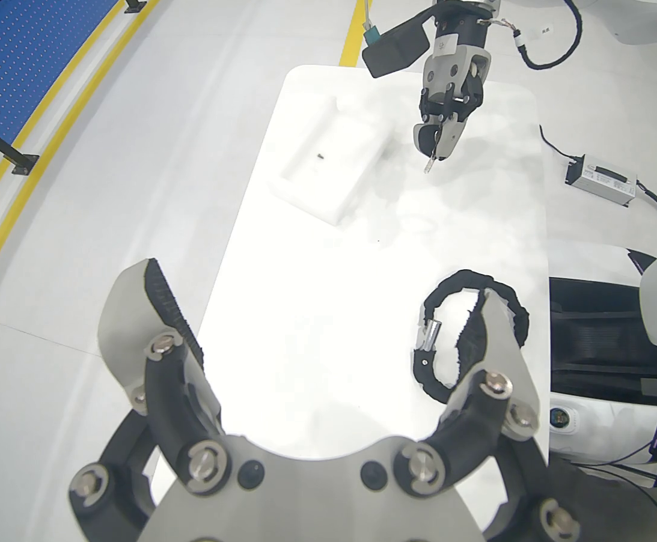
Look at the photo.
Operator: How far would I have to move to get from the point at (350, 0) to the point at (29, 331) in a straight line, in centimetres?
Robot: 262.1
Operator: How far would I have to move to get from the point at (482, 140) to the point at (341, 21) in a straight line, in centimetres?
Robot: 173.9
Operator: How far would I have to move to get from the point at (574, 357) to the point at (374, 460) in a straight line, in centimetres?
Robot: 99.2
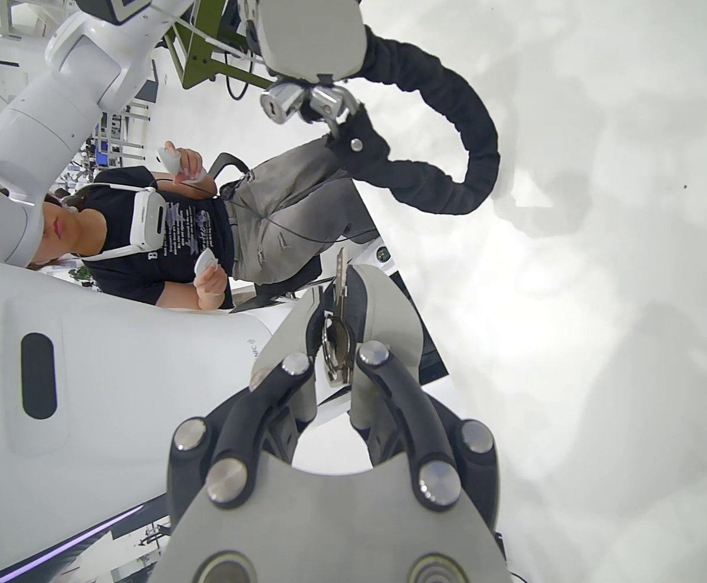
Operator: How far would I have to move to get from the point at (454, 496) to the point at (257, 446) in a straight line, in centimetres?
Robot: 4.5
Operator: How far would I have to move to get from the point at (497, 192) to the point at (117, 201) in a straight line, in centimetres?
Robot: 87.2
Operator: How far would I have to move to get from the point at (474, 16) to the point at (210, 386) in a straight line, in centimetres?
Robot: 57.0
